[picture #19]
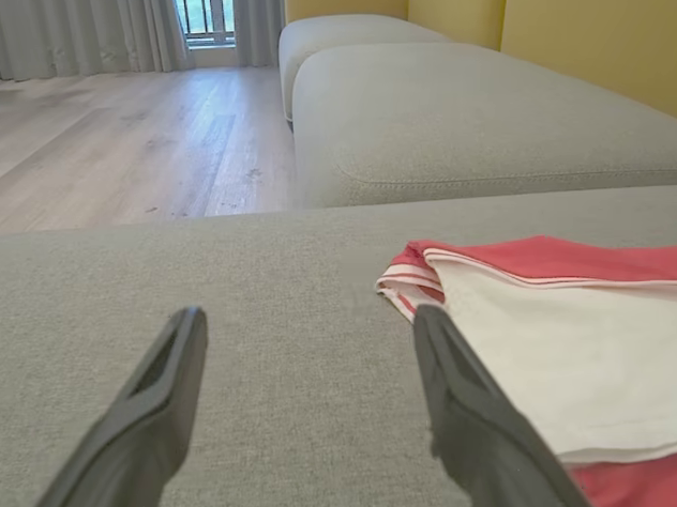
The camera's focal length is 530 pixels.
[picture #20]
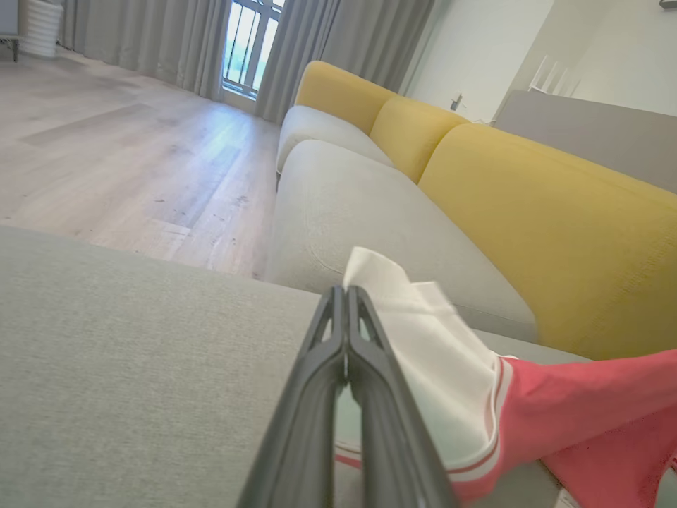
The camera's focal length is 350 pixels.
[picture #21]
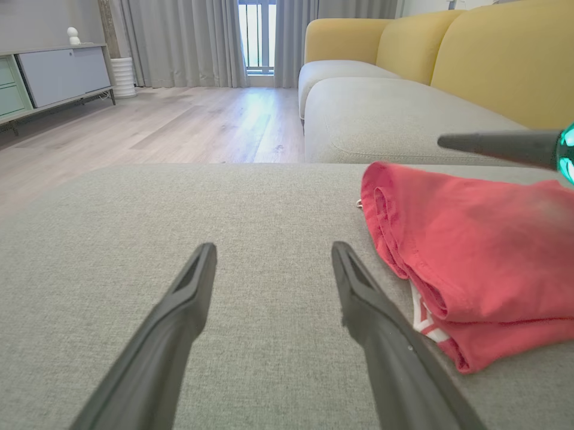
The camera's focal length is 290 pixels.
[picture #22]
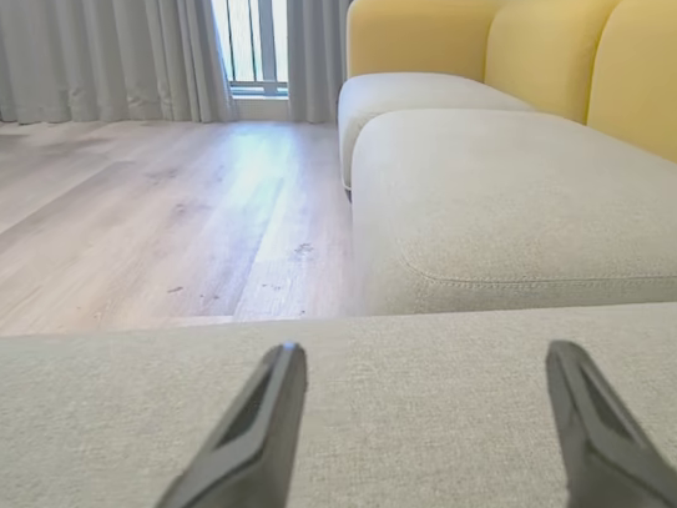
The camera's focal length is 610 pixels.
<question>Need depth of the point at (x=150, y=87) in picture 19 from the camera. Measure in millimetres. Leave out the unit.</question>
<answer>2996</answer>
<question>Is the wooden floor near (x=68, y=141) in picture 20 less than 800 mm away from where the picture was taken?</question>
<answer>No.</answer>
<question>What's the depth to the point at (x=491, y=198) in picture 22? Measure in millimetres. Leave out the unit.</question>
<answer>735</answer>
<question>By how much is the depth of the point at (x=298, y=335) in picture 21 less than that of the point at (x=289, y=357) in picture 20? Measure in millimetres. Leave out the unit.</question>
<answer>125</answer>
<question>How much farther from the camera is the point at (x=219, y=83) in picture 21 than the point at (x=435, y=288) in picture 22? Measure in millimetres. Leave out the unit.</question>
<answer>2960</answer>
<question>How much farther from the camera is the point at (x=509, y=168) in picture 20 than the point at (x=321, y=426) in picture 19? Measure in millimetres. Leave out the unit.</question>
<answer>846</answer>
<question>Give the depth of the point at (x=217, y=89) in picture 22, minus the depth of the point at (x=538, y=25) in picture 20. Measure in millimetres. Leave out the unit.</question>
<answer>2077</answer>
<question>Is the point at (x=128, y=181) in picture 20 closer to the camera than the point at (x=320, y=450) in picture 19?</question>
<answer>No.</answer>
